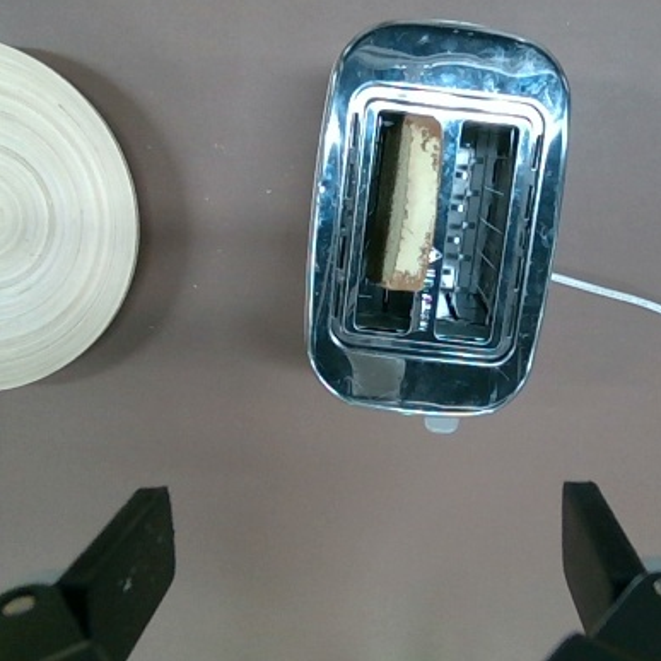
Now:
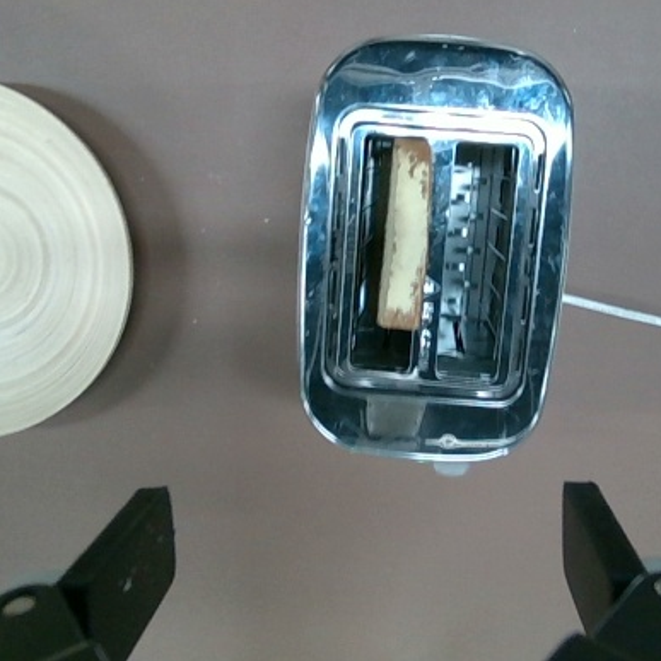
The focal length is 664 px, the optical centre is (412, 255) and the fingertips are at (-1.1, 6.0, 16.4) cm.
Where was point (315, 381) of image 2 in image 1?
[321, 338]
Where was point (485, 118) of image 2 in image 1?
[490, 100]
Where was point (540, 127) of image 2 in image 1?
[539, 110]
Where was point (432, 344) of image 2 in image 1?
[432, 307]
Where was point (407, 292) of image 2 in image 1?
[415, 256]
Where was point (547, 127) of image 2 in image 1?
[546, 110]
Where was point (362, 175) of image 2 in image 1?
[374, 148]
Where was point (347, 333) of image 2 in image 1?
[353, 296]
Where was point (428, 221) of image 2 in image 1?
[436, 191]
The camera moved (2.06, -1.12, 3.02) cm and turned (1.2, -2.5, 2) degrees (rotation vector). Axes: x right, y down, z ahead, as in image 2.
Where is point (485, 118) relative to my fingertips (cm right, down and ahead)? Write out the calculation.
Same point in image 1: (490, 100)
Lens distortion: small
Without the rotation = (490, 100) rotated by (-1.2, 2.5, -2) degrees = (514, 111)
Parallax in x = 514 - 485 = 29 px
Pixels from centre = 514 - 412 = 102 px
Depth = (focal length · move right - pixels from centre · move ahead) / parallax = (664 · 2.06 - 102 · 3.02) / 29 = (1367.84 - 308.04) / 29 = 1059.8 / 29 = 36.5 cm
Right of the camera = (x - centre x) · depth / focal length = (485 - 412) · 36.5 / 664 = 4.0 cm
Down from the camera = (y - centre y) · depth / focal length = (118 - 255) · 36.5 / 664 = -7.5 cm
Offset = (right, down, depth) - fingertips = (4.0, -7.5, 36.5) - (-1.1, 6.0, 16.4) = (5.1, -13.5, 20.1) cm
Between the fingers? no
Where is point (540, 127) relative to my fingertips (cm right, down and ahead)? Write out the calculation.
Same point in image 1: (539, 110)
Lens distortion: small
Without the rotation = (539, 110) rotated by (-1.2, 2.5, -2) degrees = (564, 118)
Parallax in x = 564 - 540 = 24 px
Pixels from centre = 564 - 412 = 152 px
Depth = (focal length · move right - pixels from centre · move ahead) / parallax = (664 · 2.06 - 152 · 3.02) / 24 = (1367.84 - 459.04) / 24 = 908.8 / 24 = 37.9 cm
Right of the camera = (x - centre x) · depth / focal length = (540 - 412) · 37.9 / 664 = 7.3 cm
Down from the camera = (y - centre y) · depth / focal length = (127 - 255) · 37.9 / 664 = -7.3 cm
Offset = (right, down, depth) - fingertips = (7.3, -7.3, 37.9) - (-1.1, 6.0, 16.4) = (8.4, -13.3, 21.5) cm
Between the fingers? no
